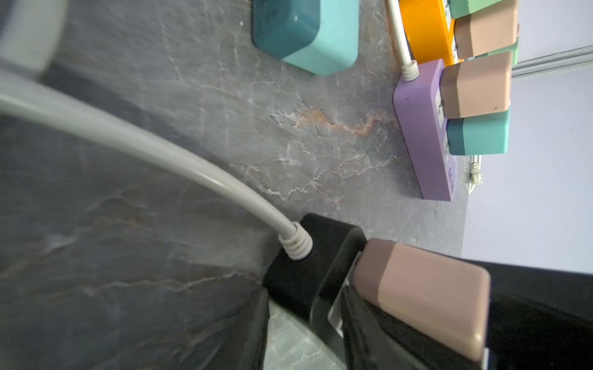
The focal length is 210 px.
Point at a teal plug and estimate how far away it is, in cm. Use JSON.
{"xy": [305, 32], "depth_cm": 7.8}
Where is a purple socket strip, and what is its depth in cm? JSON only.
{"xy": [417, 95], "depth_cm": 17.9}
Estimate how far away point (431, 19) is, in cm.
18.4
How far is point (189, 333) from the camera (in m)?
0.079
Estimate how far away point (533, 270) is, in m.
0.088
